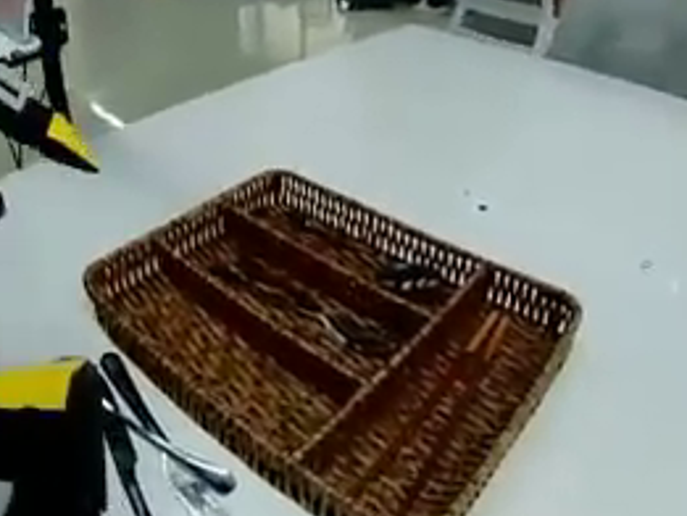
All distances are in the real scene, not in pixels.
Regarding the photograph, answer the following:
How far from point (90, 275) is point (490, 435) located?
13.75 inches

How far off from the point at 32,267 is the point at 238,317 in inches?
10.03

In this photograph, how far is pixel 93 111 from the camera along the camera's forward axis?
8.828 feet

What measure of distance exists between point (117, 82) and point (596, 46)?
8.998 feet

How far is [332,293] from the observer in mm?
500

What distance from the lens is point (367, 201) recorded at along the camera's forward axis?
652 millimetres

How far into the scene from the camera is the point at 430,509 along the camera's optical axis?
34.6cm

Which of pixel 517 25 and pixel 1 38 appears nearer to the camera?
pixel 1 38

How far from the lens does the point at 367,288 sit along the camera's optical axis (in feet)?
1.546

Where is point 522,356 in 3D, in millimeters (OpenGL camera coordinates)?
(148, -88, -451)

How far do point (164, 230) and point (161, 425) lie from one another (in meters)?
0.192

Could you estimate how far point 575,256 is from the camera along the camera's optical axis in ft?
1.952

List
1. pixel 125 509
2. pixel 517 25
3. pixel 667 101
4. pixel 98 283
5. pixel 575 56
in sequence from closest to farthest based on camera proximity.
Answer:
1. pixel 125 509
2. pixel 98 283
3. pixel 667 101
4. pixel 575 56
5. pixel 517 25

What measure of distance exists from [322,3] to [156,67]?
1945 mm

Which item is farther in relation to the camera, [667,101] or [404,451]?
[667,101]

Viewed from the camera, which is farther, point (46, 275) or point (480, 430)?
point (46, 275)

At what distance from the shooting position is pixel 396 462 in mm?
377

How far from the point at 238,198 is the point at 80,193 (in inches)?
9.38

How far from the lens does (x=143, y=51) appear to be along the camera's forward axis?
3.449 m

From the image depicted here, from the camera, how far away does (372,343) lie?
0.459 metres

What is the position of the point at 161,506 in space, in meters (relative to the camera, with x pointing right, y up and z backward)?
(-0.125, -0.175, -0.340)

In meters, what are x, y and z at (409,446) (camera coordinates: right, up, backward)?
(0.044, -0.139, -0.388)

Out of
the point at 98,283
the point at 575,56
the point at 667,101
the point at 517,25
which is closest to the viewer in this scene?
the point at 98,283
